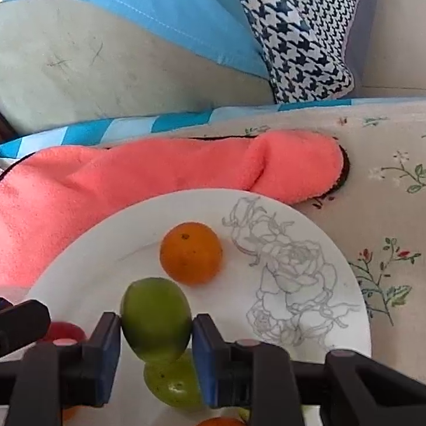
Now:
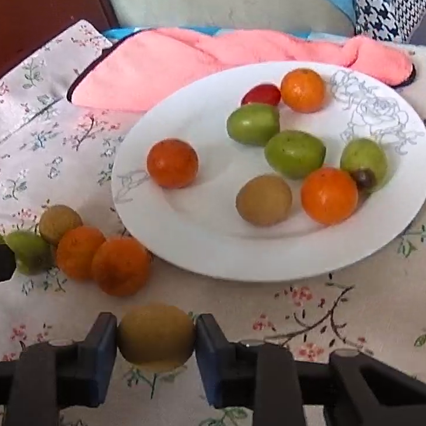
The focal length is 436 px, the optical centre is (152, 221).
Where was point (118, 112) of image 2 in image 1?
[3, 287]
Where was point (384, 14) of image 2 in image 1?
[305, 46]
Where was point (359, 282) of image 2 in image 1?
out of view
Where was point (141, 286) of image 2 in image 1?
out of view
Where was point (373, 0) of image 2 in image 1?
[288, 33]
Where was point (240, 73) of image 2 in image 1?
[120, 224]
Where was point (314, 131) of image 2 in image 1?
[215, 310]
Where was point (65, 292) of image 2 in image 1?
out of view
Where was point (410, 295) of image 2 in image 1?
out of view
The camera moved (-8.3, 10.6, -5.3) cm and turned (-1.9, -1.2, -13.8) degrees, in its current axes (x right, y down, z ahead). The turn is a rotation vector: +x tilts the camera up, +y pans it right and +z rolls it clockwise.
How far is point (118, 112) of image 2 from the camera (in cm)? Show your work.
Match in image 1: (3, 287)
Lens distortion: too large to triangulate
Estimated depth: about 37.4 cm
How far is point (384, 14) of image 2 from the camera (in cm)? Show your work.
Match in image 1: (305, 46)
Lens distortion: too large to triangulate
Estimated depth: about 42.3 cm
